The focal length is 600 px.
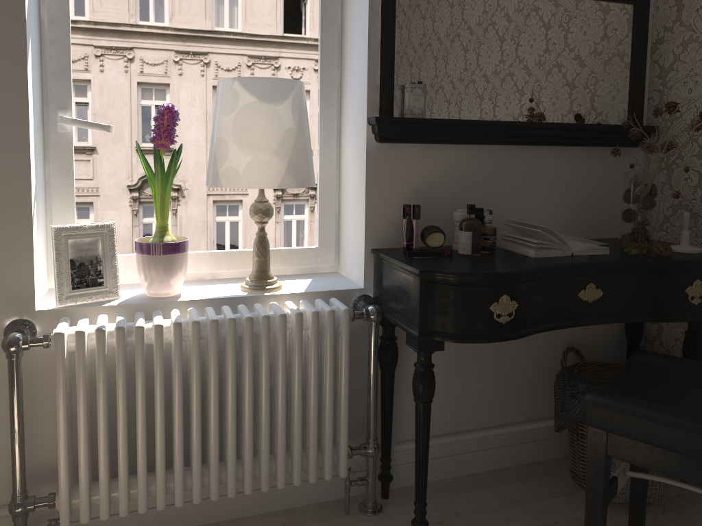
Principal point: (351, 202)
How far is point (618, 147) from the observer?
224 cm

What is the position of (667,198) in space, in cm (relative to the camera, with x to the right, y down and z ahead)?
(115, -1, 219)

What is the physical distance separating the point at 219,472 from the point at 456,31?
59.9 inches

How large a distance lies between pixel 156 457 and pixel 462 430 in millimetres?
1051

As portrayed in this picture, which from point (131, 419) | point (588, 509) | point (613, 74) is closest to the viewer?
point (588, 509)

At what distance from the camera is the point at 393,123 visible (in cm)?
187

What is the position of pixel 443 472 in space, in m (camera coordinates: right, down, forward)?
(0.32, 0.94, 2.10)

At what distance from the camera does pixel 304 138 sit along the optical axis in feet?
5.98

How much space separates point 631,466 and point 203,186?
150 centimetres

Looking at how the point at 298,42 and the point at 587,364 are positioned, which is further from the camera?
the point at 587,364

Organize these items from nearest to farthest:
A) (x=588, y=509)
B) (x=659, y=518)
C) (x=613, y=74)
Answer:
(x=588, y=509) → (x=659, y=518) → (x=613, y=74)

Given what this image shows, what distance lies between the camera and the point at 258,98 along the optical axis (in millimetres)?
1738

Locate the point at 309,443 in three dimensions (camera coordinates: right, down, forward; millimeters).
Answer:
(-121, 707, 1771)

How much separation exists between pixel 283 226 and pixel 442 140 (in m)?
0.62

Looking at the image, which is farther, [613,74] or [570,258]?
[613,74]

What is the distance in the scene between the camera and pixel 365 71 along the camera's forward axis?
191 cm

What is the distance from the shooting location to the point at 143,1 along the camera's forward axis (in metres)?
1.89

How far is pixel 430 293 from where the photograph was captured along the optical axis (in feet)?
5.37

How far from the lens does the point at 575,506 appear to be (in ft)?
6.42

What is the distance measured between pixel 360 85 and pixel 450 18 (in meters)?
0.37

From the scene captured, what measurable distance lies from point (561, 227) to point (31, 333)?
5.70 feet

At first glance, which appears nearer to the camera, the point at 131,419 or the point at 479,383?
the point at 131,419

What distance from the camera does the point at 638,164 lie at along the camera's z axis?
2071 millimetres
